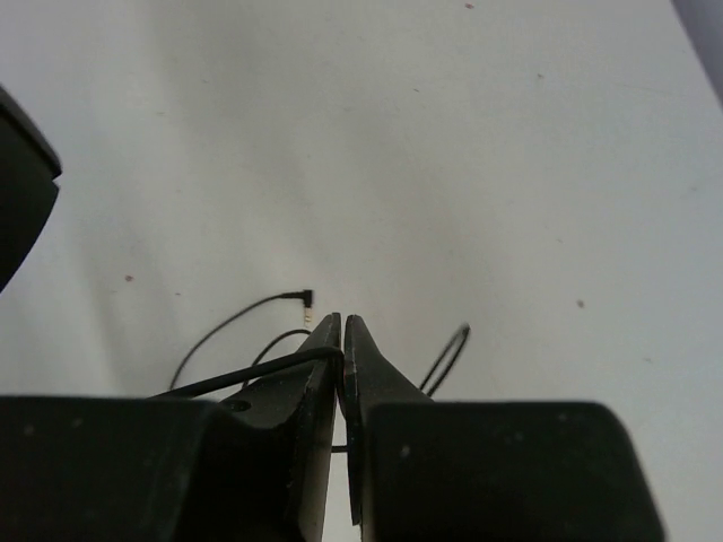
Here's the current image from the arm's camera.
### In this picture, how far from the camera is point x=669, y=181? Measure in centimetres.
40.4cm.

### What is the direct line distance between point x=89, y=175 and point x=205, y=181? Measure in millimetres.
Straight line: 85mm.

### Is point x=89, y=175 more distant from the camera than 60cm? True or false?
false

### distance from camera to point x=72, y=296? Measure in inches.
The camera is 12.5in from point x=72, y=296.

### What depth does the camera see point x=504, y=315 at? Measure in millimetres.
Roughly 361mm.

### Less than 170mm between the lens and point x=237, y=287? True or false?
false

